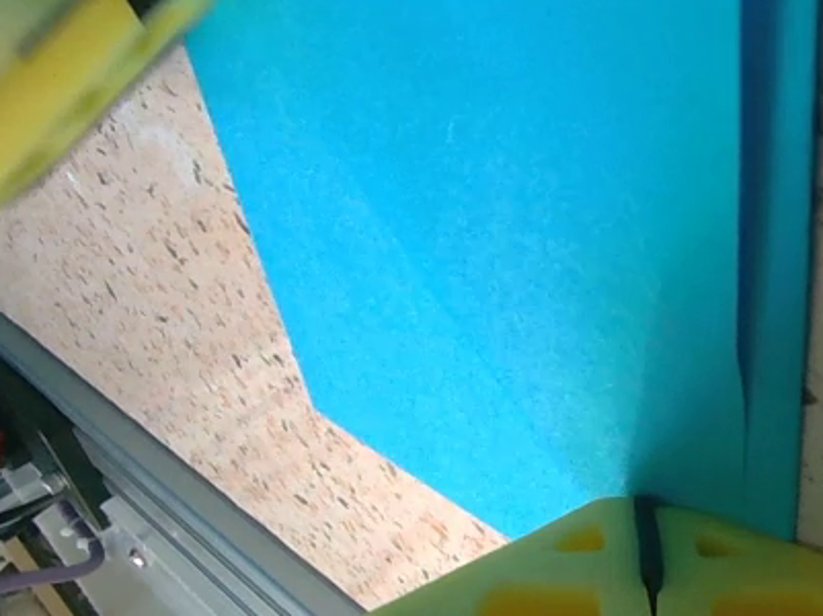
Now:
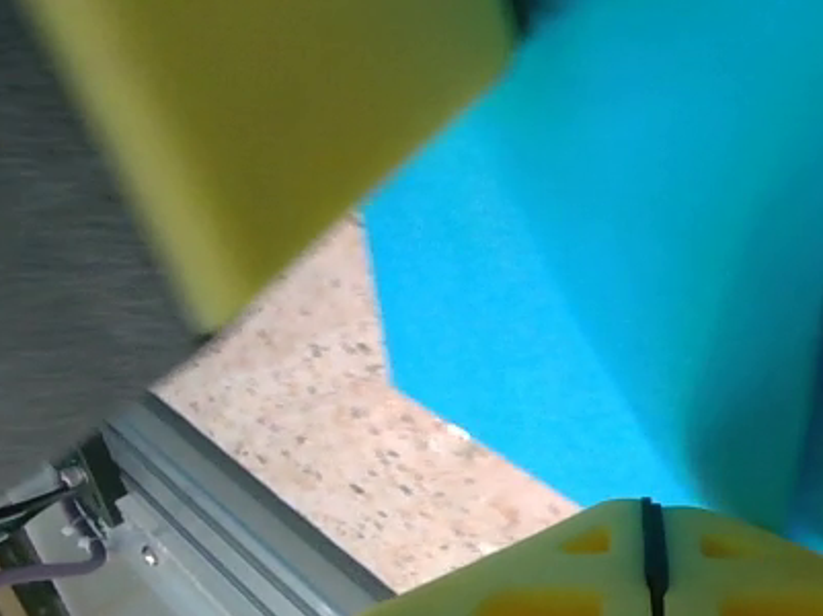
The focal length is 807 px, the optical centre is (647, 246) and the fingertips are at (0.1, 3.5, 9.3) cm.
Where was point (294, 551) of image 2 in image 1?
[265, 557]
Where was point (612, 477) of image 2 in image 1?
[527, 503]
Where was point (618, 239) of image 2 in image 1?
[490, 245]
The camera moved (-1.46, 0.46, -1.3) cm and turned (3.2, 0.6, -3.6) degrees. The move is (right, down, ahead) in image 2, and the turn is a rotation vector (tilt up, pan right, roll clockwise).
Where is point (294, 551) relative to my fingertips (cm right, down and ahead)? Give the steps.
Same point in image 1: (265, 557)
Lens distortion: small
Corrected for the turn = (265, 557) rotated by (-3.2, -0.6, 3.6) degrees = (225, 586)
Parallax in x = 225 - 294 = -69 px
Pixels from centre = 225 - 647 = -422 px
Depth = (focal length · move right - pixels from centre · move ahead) / parallax = (807 · (-1.46) - (-422) · (-1.3)) / (-69) = (-1178.22 - 548.6) / (-69) = -1726.82 / (-69) = 25.0 cm
Right of the camera ≈ -11.1 cm
Down from the camera ≈ 9.6 cm
Offset = (right, down, depth) - fingertips = (-11.1, 9.6, 25.0) - (0.1, 3.5, 9.3) = (-11.2, 6.1, 15.7) cm
Between the fingers? no
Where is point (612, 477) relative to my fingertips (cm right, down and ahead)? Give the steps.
Same point in image 1: (527, 503)
Lens distortion: small
Corrected for the turn = (527, 503) rotated by (-3.2, -0.6, 3.6) degrees = (498, 546)
Parallax in x = 498 - 612 = -114 px
Pixels from centre = 498 - 647 = -149 px
Depth = (focal length · move right - pixels from centre · move ahead) / parallax = (807 · (-1.46) - (-149) · (-1.3)) / (-114) = (-1178.22 - 193.7) / (-114) = -1371.92 / (-114) = 12.0 cm
Right of the camera = (x - centre x) · depth / focal length = (612 - 647) · 12.0 / 807 = -0.5 cm
Down from the camera = (y - centre y) · depth / focal length = (477 - 246) · 12.0 / 807 = 3.4 cm
Offset = (right, down, depth) - fingertips = (-0.5, 3.4, 12.0) - (0.1, 3.5, 9.3) = (-0.6, -0.1, 2.7) cm
Between the fingers? no
